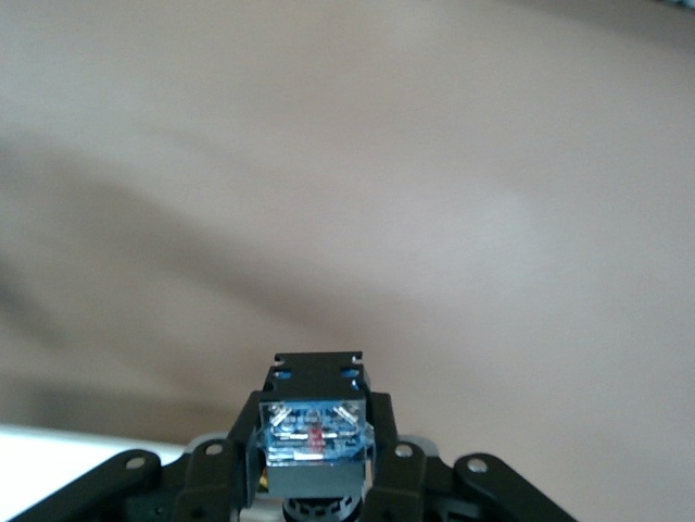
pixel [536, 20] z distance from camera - 15.0 inches.
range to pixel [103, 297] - 16.8 inches.
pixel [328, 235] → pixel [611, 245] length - 10.1 inches.
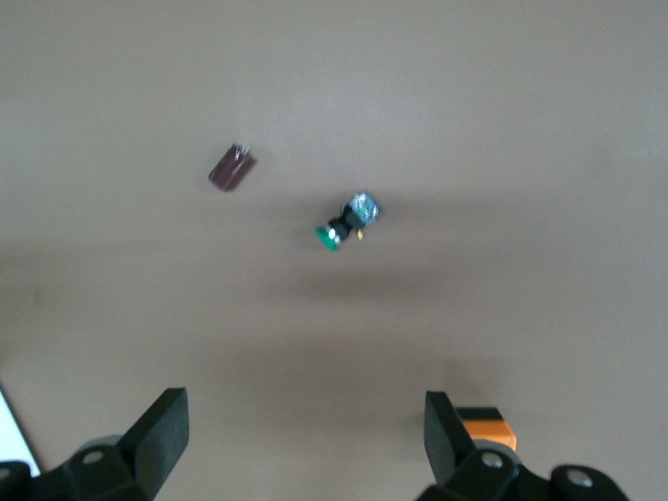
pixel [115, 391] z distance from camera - 22.2 inches.
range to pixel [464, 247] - 19.8 inches.
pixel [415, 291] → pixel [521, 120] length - 9.4 inches.
